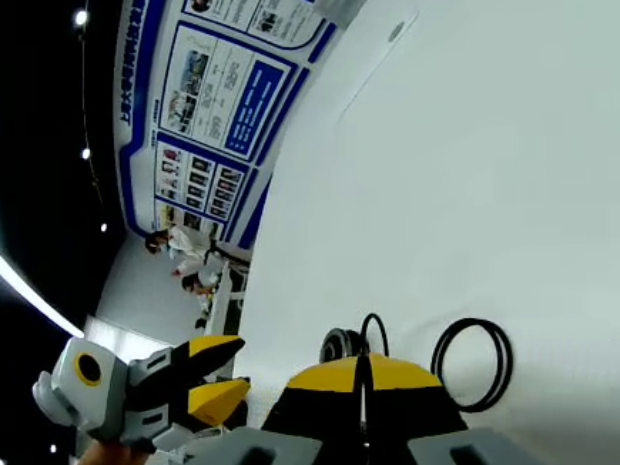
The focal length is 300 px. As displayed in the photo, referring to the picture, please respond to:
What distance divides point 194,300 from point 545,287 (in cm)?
440.0

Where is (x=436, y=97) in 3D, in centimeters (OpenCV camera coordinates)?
(9.9, -10.9, 21.0)

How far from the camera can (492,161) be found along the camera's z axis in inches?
5.38

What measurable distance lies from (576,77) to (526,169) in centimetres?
5.7

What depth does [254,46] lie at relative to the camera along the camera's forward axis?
193.4 centimetres

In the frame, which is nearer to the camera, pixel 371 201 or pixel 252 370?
pixel 371 201

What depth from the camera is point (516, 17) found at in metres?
0.13

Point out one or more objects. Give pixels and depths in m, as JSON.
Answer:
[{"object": "table", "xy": [586, 147], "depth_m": 0.081}]

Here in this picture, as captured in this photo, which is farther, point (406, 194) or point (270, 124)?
point (270, 124)

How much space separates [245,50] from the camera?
1.97 metres

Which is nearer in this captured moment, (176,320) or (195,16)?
(195,16)

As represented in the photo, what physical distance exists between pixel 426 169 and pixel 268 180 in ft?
9.85

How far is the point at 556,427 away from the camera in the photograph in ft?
0.20

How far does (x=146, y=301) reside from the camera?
3.79 meters

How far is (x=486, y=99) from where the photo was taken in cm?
15.2

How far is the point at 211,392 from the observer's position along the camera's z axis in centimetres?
17.8

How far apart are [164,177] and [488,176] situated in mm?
3582

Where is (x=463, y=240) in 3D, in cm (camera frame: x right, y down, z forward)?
(8.0, 0.5, 14.3)
